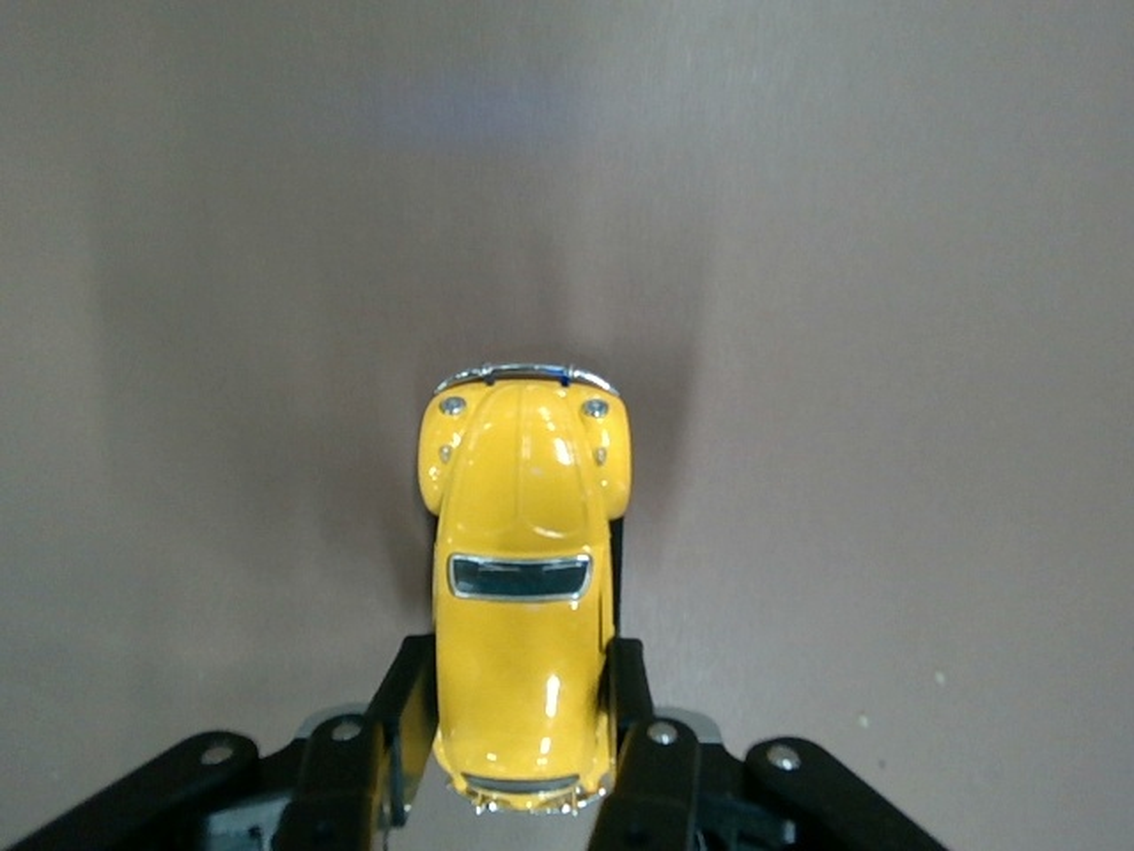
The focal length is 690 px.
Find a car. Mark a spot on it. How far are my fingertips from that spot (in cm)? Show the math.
Where the fingertips would meet: pixel (526, 678), depth ≈ 16.4 cm
Car: pixel (518, 587), depth ≈ 13.8 cm
Ahead = object depth - fingertip depth = 13.8 - 16.4 = -2.6 cm
Right of the fingertips ≈ 0.0 cm
Down from the fingertips ≈ -2.8 cm
Straight-line distance = √(ahead² + right² + down²) = √((-2.6)² + 0.0² + (-2.8)²) = 3.8 cm
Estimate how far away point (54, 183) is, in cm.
15.0
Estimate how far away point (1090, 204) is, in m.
0.161
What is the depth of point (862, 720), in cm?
18.5
